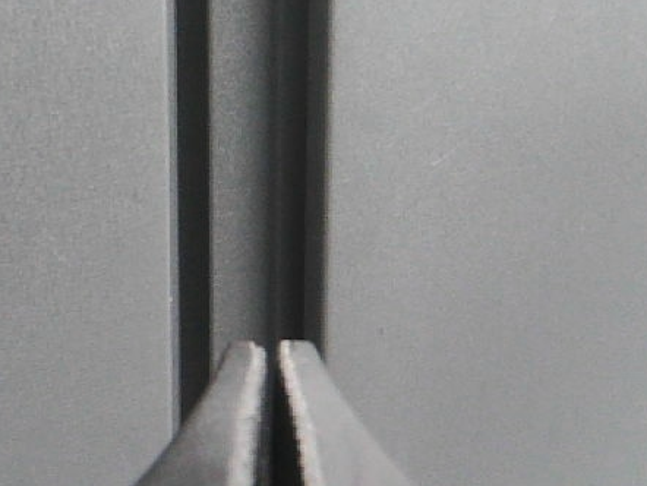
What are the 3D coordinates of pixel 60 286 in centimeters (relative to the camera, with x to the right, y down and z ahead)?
(-5.7, 0.9, 15.5)

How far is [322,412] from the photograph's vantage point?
91 mm

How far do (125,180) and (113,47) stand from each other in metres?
0.029

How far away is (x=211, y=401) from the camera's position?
0.091 metres

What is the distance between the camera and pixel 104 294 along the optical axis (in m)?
0.161

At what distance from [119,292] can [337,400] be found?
8.3 cm

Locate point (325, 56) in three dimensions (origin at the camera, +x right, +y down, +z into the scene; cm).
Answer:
(0.1, -4.6, 17.7)

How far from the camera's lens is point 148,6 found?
152mm

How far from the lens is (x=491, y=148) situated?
0.212 meters

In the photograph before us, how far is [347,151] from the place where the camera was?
0.610 ft

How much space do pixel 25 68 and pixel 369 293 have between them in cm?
10.7

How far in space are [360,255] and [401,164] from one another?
0.088 ft

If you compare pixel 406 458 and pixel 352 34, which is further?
pixel 406 458

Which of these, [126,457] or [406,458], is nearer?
[126,457]

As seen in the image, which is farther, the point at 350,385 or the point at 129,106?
the point at 350,385

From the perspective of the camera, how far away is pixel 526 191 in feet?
0.735

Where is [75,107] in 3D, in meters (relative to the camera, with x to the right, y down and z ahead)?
(-0.052, -0.028, 0.147)

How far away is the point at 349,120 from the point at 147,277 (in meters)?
0.064

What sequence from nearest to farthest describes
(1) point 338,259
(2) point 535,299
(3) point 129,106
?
(3) point 129,106, (1) point 338,259, (2) point 535,299

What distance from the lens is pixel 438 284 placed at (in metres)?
0.215

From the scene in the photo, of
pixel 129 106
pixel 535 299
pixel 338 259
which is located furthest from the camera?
pixel 535 299

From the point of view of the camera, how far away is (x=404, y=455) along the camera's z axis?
0.773ft

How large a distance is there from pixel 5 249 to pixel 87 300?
2.2 centimetres
